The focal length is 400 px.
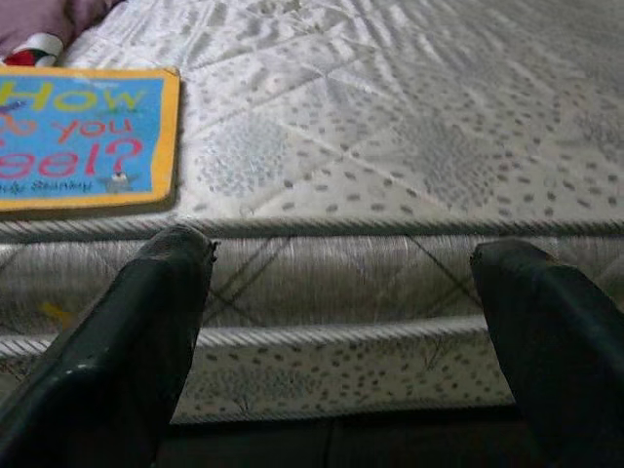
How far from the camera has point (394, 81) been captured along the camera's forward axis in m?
0.399

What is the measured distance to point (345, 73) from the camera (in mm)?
409

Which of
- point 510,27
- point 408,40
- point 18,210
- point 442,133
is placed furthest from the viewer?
point 510,27

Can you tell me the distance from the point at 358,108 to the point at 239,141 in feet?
0.377

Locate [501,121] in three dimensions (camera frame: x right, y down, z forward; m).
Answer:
(0.166, -0.096, 0.350)

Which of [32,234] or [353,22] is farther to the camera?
[353,22]

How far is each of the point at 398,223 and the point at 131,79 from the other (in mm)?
282

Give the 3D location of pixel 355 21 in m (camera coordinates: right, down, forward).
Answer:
(0.056, -0.280, 0.533)

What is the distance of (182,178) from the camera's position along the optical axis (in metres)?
0.276

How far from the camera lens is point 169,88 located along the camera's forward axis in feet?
1.172

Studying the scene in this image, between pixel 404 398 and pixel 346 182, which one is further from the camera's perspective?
pixel 404 398

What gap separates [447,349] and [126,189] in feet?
0.811

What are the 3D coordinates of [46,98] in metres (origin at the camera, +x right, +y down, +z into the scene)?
(-0.221, -0.109, 0.328)

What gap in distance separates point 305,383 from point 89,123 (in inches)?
10.37

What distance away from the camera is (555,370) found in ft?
0.225

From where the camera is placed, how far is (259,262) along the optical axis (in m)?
0.240

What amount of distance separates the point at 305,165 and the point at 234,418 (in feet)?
0.762

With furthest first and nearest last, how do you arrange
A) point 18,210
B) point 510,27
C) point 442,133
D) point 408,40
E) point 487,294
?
point 510,27 > point 408,40 > point 442,133 > point 18,210 > point 487,294

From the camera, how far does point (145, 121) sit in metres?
0.317

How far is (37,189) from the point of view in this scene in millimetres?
249

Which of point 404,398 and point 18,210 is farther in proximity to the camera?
point 404,398

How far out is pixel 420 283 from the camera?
0.249 metres

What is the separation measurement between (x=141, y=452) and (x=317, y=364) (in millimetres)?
232
